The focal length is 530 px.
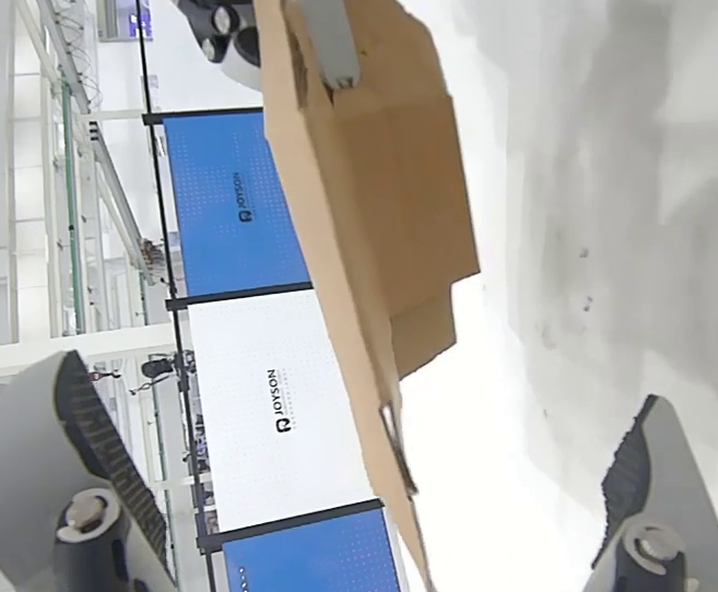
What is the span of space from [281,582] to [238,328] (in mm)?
1485

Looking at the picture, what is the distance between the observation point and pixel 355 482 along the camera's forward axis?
294.8 cm

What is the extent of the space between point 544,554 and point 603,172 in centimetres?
19.4

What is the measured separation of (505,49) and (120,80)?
743.9 centimetres

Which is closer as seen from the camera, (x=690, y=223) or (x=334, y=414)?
(x=690, y=223)

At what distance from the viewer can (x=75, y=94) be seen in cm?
680.1

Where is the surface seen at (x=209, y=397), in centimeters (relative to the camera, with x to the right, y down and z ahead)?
(-86.7, 58.1, 299.0)

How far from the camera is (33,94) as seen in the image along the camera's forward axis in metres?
6.53

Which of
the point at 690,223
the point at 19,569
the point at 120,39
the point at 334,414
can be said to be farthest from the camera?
the point at 120,39

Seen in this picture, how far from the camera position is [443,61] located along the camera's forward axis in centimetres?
32.9

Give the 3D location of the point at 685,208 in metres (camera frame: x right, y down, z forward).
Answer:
(0.105, -0.028, 0.169)

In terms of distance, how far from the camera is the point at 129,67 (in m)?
6.68

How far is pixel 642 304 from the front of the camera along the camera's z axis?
0.19m

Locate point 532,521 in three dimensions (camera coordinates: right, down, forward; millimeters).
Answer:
(96, 123, 272)

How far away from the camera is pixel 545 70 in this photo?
23.5cm

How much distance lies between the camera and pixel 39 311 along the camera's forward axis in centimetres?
555.0

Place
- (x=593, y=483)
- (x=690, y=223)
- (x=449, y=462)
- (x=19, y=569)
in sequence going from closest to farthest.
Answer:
(x=19, y=569), (x=690, y=223), (x=593, y=483), (x=449, y=462)

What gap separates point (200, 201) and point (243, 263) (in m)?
0.52

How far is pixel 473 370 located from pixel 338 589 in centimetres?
280.8

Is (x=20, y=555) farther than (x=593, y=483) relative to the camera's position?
No

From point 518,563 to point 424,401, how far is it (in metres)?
0.16

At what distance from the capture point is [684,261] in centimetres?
17.1

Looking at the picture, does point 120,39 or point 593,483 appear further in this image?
point 120,39
